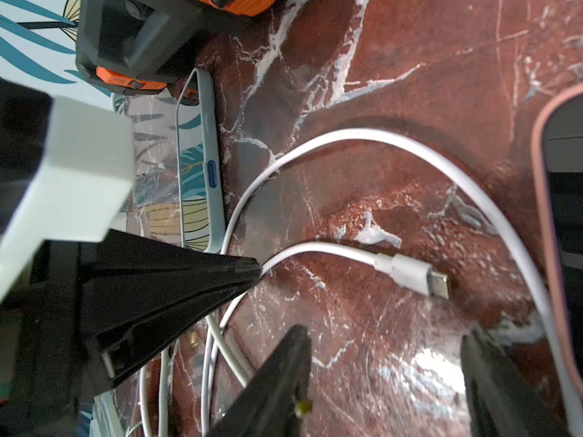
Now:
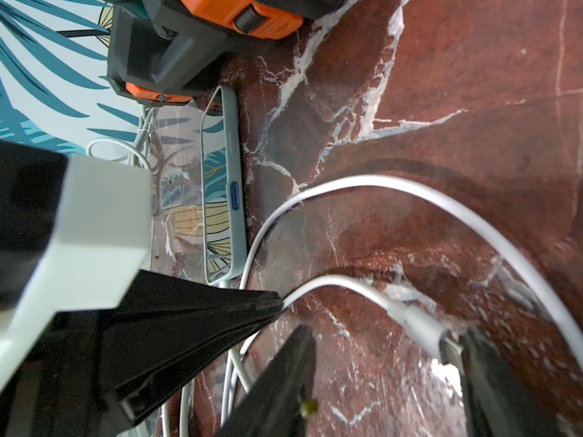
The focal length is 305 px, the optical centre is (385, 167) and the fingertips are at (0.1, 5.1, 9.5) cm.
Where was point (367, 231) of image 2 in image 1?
[340, 187]
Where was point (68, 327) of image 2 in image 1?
[48, 279]
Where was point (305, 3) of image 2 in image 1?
out of view
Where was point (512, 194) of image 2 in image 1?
[463, 131]
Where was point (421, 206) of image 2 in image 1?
[387, 155]
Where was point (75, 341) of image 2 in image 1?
[55, 290]
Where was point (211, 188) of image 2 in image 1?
[188, 185]
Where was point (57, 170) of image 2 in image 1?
[43, 106]
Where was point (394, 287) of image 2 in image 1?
[365, 233]
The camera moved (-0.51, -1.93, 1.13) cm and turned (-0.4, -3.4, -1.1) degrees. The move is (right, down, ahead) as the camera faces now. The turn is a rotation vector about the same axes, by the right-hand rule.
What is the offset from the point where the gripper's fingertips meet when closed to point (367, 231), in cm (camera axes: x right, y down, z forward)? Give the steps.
In image 1: (340, 187)
Lens distortion: small
With the camera's turn undone = (340, 187) rotated by (0.4, 3.4, 1.1) degrees = (358, 184)
Shift in y = 184 - 231 = -47 px
Pixels from centre = 184 - 167 = 17 px
Depth = (focal length · move down - pixels from centre · move ahead) / shift = (305 · (-1.93) - 17 · 1.13) / (-47) = (-588.65 - 19.21) / (-47) = -607.86 / (-47) = 12.9 cm
Right of the camera ≈ -0.8 cm
Down from the camera ≈ 2.5 cm
Offset = (right, down, depth) - fingertips = (-0.8, 2.5, 12.9) - (0.1, 5.1, 9.5) = (-0.9, -2.6, 3.4) cm
Would the fingertips close on that exact spot? no
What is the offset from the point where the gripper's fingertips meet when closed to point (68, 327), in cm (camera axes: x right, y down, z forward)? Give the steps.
In image 1: (48, 279)
Lens distortion: small
With the camera's turn undone = (48, 279) rotated by (0.4, 3.4, 1.1) degrees = (85, 264)
Shift in y = 264 - 327 = -63 px
Pixels from centre = 264 - 167 = 97 px
Depth = (focal length · move down - pixels from centre · move ahead) / shift = (305 · (-1.93) - 97 · 1.13) / (-63) = (-588.65 - 109.61) / (-63) = -698.26 / (-63) = 11.1 cm
Right of the camera ≈ -11.6 cm
Down from the camera ≈ 5.5 cm
Offset = (right, down, depth) - fingertips = (-11.6, 5.5, 11.1) - (0.1, 5.1, 9.5) = (-11.7, 0.4, 1.6) cm
Would the fingertips close on that exact spot? no
